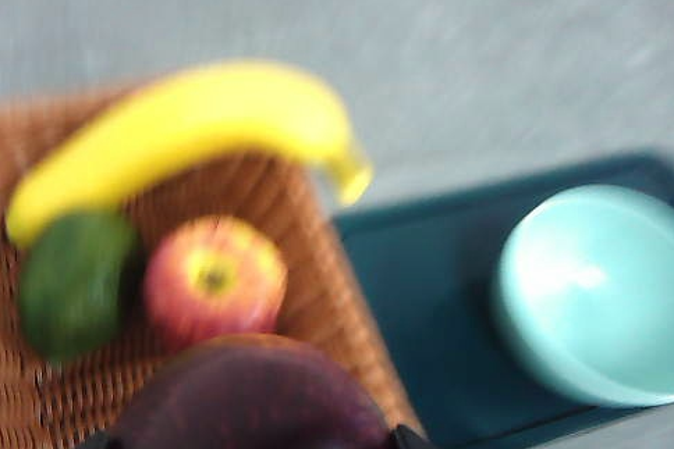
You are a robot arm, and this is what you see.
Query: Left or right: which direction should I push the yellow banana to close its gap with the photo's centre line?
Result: right
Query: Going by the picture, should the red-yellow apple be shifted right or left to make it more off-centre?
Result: left
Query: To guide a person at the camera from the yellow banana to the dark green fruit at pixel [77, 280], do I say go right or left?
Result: left
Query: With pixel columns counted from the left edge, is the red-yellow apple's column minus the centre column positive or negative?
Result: negative
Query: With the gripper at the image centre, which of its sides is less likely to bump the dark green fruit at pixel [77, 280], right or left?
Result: right
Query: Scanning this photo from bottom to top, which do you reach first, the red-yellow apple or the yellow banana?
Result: the red-yellow apple
